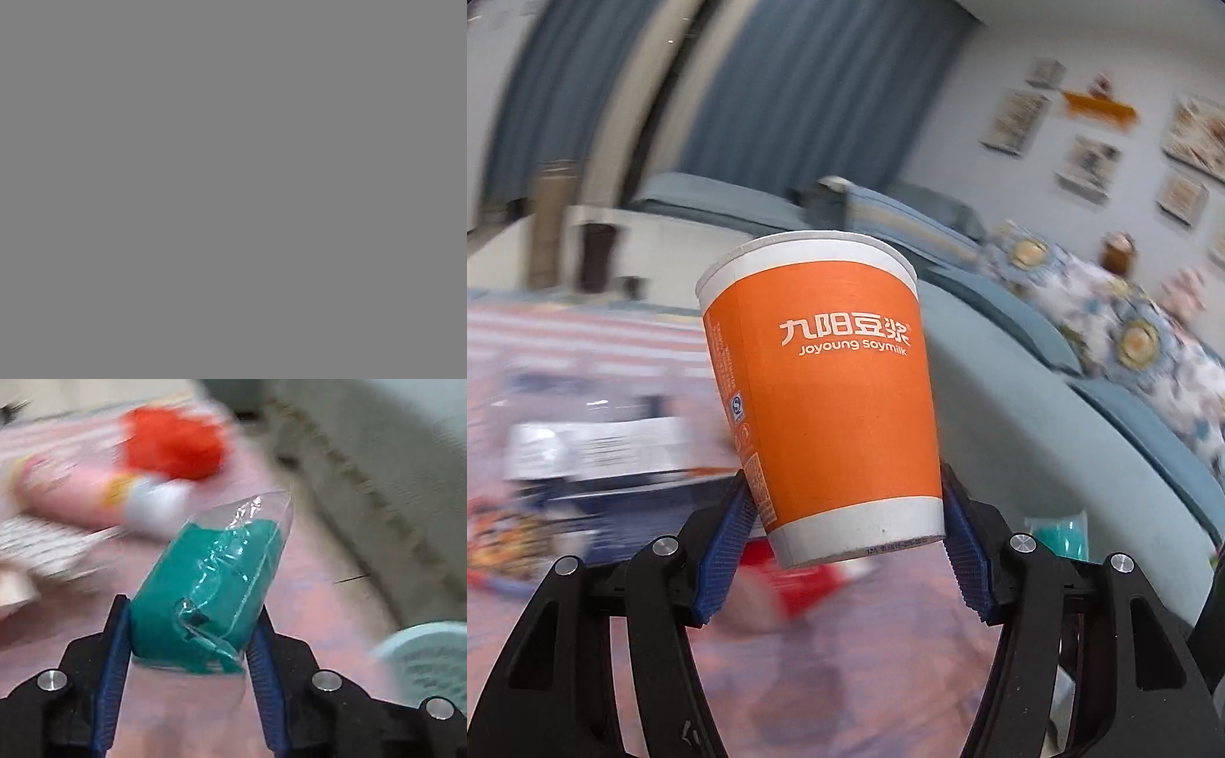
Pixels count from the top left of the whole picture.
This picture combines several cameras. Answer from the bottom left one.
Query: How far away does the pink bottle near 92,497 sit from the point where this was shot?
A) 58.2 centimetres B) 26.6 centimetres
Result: B) 26.6 centimetres
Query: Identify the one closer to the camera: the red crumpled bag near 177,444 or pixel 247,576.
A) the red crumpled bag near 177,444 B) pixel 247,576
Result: B) pixel 247,576
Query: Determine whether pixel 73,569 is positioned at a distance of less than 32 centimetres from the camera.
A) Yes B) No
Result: A) Yes
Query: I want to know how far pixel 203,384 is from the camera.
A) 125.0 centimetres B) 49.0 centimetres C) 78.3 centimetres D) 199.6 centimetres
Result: A) 125.0 centimetres
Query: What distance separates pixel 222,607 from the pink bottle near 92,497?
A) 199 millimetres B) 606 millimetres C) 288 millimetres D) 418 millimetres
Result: A) 199 millimetres
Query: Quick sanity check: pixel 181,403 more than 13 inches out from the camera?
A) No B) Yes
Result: B) Yes
